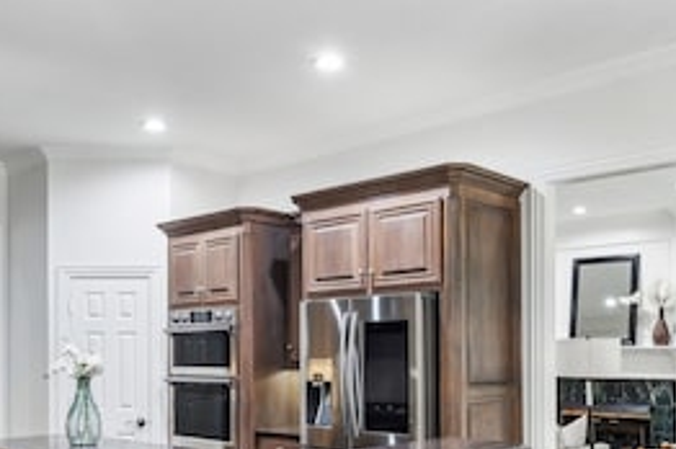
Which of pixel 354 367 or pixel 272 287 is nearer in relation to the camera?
pixel 354 367

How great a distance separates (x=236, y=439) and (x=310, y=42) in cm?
253

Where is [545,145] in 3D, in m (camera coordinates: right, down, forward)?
(1.17, -0.42, 4.66)

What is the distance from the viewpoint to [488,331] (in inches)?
173

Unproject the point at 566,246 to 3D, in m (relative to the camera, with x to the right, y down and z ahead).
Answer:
(2.52, 0.29, 8.98)

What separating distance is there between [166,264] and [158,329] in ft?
1.61

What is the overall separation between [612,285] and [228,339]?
4.95 m

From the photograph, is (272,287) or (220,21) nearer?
(220,21)

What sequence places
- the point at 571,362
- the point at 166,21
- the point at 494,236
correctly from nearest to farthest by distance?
1. the point at 166,21
2. the point at 494,236
3. the point at 571,362

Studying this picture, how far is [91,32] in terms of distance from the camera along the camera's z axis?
3840mm

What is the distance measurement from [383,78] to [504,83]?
0.70 m

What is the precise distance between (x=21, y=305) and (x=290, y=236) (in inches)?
90.1

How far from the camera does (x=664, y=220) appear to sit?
8.32m

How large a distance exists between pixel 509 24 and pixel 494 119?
1.05m

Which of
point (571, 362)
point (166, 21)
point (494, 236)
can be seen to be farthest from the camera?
point (571, 362)

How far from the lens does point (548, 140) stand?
4655mm

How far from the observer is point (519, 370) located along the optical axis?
454 centimetres

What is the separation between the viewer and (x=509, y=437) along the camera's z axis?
4487mm

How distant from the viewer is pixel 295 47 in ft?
13.6

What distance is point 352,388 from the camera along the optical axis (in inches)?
172

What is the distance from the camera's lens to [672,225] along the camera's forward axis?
8.26 m

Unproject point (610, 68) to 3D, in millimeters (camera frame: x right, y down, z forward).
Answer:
(1419, -794, 4407)

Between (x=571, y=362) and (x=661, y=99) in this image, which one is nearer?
(x=661, y=99)
